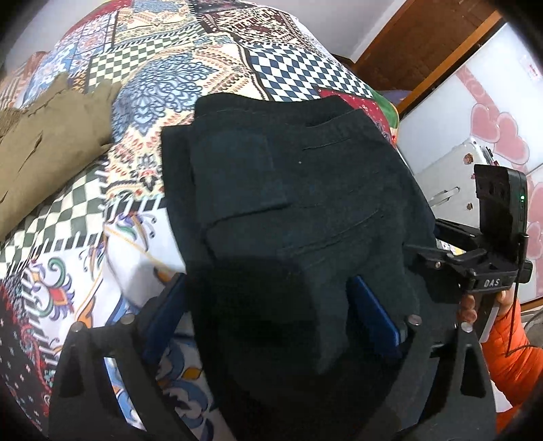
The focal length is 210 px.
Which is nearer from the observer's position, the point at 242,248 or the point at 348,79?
the point at 242,248

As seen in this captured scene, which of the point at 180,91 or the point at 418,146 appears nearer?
the point at 180,91

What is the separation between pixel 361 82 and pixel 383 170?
0.263 meters

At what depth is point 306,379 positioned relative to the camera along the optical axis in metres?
0.084

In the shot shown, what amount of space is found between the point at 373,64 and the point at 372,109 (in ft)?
6.232

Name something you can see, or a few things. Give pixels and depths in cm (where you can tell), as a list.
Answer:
- patchwork bedspread [210,68]: 16.2 cm
- white appliance [458,173]

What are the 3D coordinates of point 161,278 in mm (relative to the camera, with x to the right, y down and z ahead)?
(-63, 33, 102)

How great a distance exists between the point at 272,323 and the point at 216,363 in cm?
3.8

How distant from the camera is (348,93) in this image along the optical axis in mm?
270

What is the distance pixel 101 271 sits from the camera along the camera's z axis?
9.9 cm

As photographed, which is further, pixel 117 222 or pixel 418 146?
pixel 418 146

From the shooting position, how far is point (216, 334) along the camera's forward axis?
0.093 meters

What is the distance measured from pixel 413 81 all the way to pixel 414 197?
6.093 ft

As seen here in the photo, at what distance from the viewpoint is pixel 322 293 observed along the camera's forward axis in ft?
0.344

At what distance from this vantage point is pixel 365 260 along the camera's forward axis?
12.7 centimetres

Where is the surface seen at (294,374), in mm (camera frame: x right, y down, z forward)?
(11, 80, 85)

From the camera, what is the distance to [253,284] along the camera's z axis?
0.099 m

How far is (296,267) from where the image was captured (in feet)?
0.342
